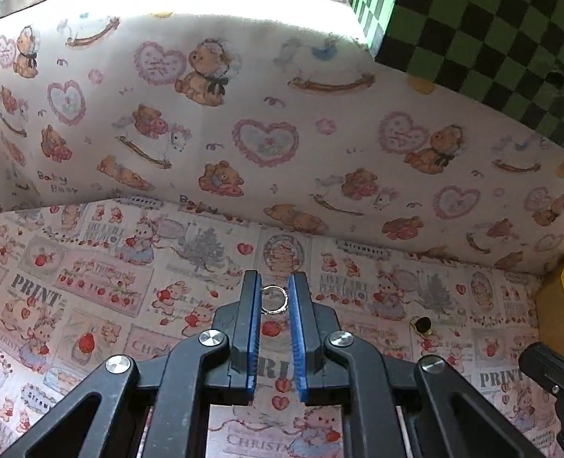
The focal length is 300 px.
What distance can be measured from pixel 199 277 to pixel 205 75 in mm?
117

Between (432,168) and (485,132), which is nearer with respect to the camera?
(485,132)

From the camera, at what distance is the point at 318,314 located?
9.5 centimetres

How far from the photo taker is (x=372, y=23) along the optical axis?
105 mm

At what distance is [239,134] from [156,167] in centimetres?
6.6

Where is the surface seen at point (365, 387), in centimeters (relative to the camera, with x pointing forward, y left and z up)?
(6.4, -2.0, -3.9)

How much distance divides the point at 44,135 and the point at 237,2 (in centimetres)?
16.3

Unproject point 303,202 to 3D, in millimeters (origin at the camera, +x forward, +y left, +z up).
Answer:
(192, -14, 17)

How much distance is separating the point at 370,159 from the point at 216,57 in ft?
0.318

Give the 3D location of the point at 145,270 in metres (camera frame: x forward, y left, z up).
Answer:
(0.178, 0.086, -0.028)

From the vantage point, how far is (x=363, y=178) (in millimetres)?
170

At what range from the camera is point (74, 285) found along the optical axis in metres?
0.162

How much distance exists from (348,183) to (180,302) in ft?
0.397

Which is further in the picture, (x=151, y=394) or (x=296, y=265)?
(x=296, y=265)

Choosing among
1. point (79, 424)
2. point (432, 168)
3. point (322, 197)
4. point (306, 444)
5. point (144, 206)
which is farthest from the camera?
point (144, 206)

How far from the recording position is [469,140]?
140mm

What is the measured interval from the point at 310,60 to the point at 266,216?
0.112m

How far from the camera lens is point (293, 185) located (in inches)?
7.16

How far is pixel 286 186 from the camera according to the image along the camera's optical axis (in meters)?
0.183

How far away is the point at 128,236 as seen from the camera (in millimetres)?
191

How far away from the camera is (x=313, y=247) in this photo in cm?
21.0

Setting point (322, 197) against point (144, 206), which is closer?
point (322, 197)

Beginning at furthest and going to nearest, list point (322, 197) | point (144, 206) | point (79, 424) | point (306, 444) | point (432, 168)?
point (144, 206) → point (322, 197) → point (432, 168) → point (306, 444) → point (79, 424)
